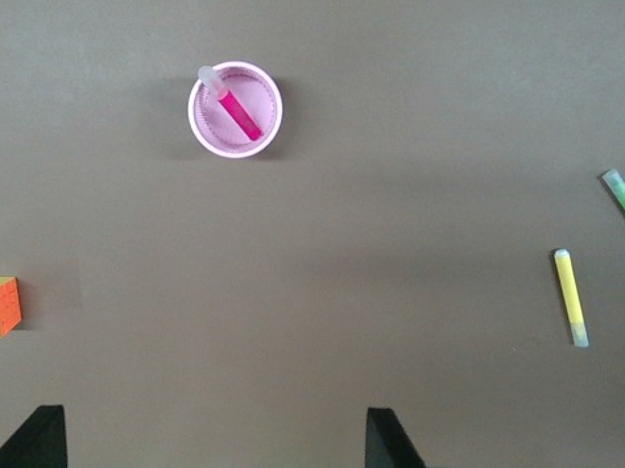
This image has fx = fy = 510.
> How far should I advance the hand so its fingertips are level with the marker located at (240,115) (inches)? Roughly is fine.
~15 inches.
